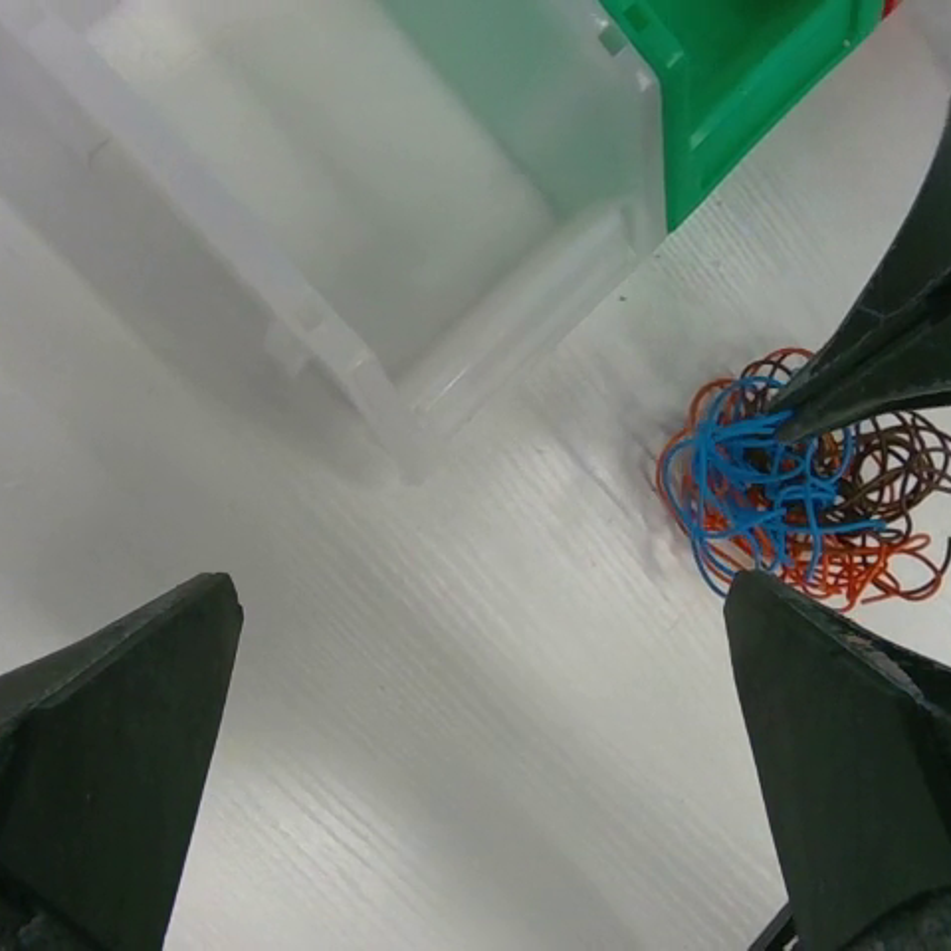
Which direction and how far sideways to align the fingertips with the green plastic bin at pixel x=747, y=78?
Answer:
Roughly 8.7 centimeters to the right.
how much further forward from the fingertips to the green plastic bin at pixel x=747, y=78
Answer:
I'd say 19.6 centimeters.
